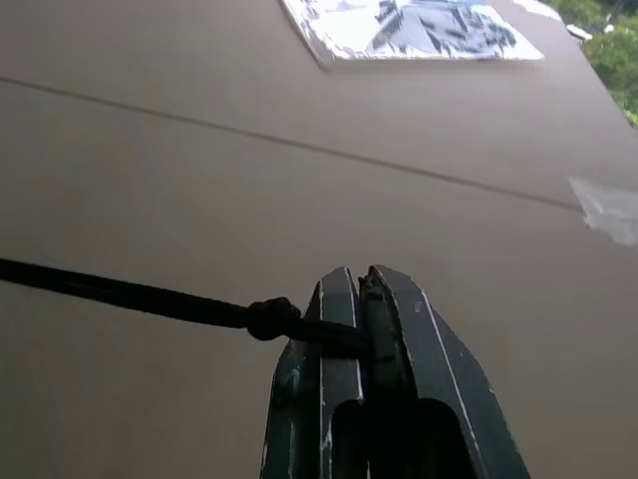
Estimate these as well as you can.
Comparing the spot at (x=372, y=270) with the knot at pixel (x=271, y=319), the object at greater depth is the spot at (x=372, y=270).
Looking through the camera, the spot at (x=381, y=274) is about 8.8 cm away.
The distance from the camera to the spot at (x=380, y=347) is 6.9 cm.
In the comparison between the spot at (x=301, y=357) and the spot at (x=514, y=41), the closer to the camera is the spot at (x=301, y=357).
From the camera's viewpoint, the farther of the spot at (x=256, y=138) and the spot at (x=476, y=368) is the spot at (x=256, y=138).
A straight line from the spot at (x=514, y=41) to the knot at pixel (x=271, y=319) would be 58.1 cm long.
